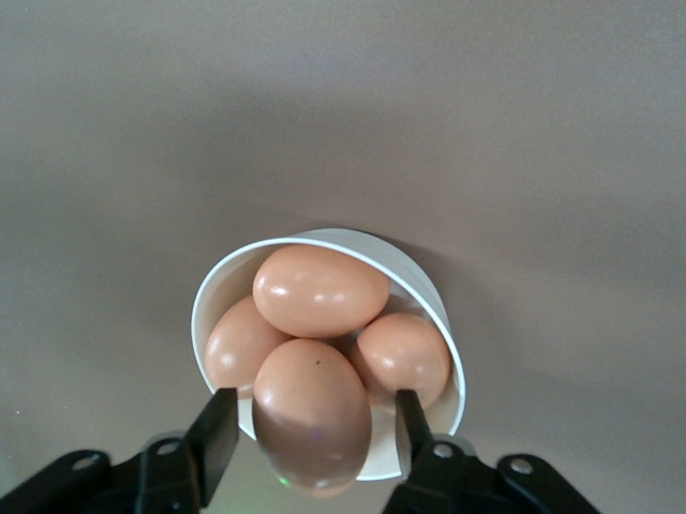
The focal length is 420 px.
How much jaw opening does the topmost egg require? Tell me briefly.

I'd estimate 0.036 meters.

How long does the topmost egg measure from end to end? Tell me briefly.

Somewhere around 0.051 meters.

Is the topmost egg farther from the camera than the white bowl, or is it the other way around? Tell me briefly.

Farther: the white bowl

